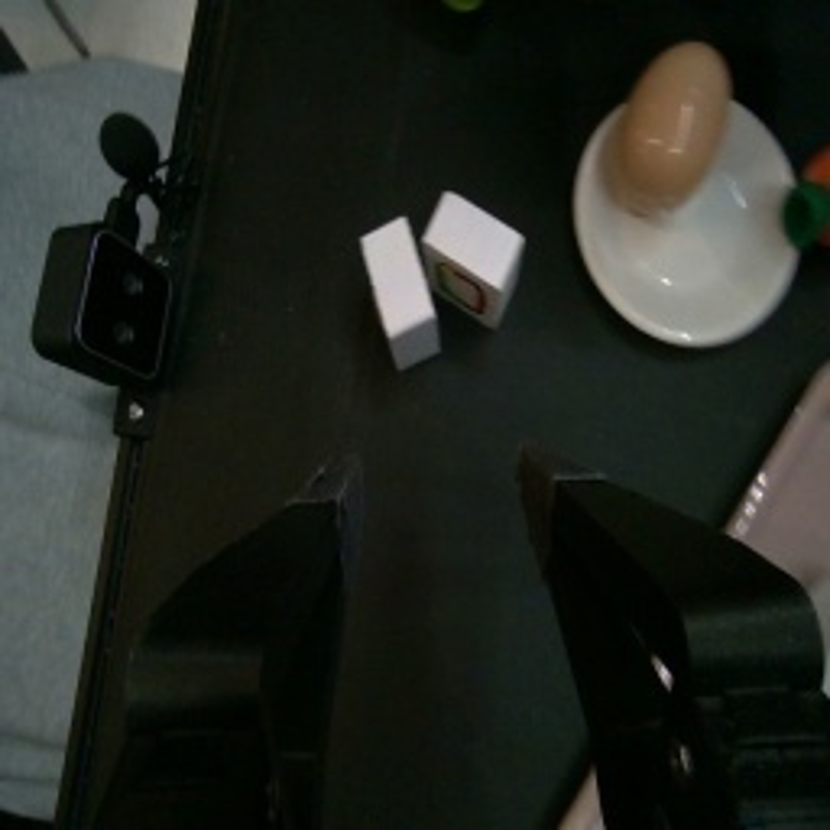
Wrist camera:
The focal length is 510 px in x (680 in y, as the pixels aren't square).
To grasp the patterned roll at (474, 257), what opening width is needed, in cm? 5.3 centimetres
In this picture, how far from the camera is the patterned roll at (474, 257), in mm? 269 millimetres
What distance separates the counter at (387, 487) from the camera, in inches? 11.2 inches
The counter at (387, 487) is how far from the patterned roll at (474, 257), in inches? 4.1 inches
